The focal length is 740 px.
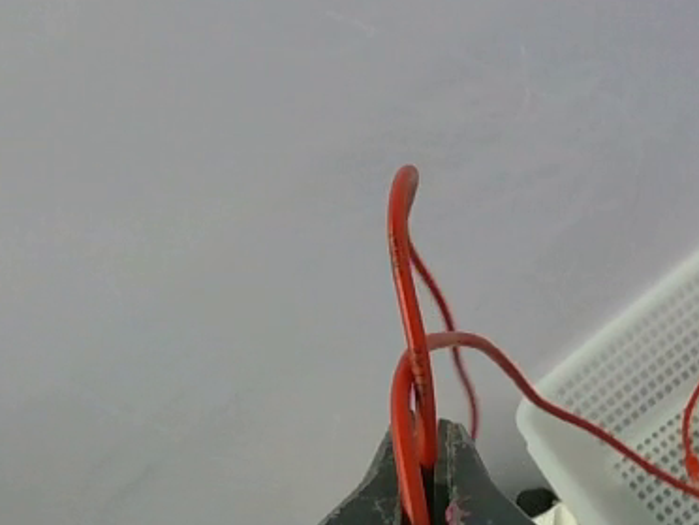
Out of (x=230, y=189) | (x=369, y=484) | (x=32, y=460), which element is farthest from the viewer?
(x=32, y=460)

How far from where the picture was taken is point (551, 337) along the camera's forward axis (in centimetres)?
67.5

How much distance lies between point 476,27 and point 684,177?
0.24 metres

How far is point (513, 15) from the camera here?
0.56 meters

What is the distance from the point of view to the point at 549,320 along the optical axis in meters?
0.67

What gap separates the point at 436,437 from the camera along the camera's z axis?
0.13 m

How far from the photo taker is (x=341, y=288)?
618 mm

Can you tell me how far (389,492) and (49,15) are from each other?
492 mm

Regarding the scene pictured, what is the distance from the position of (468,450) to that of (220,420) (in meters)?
0.55

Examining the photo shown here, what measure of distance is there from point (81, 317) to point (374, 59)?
29.5 centimetres

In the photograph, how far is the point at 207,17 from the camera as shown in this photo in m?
0.53

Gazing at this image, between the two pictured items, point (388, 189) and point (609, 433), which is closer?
point (388, 189)

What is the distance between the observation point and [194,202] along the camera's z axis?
0.57 meters

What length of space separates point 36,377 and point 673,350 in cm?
56.1

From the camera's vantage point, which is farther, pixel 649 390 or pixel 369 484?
pixel 649 390

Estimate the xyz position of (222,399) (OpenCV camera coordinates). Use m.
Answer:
(-0.107, 0.118, 0.636)

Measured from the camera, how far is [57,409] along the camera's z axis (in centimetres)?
61.2

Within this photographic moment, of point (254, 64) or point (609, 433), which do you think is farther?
point (609, 433)

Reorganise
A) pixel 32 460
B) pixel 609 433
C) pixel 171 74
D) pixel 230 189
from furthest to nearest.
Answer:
1. pixel 609 433
2. pixel 32 460
3. pixel 230 189
4. pixel 171 74

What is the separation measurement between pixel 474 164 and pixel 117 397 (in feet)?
1.14

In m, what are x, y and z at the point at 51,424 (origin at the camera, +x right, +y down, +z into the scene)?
(-0.239, 0.132, 0.616)

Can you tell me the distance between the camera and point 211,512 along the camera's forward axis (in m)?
0.68

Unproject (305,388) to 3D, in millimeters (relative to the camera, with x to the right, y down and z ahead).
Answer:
(-38, 111, 647)
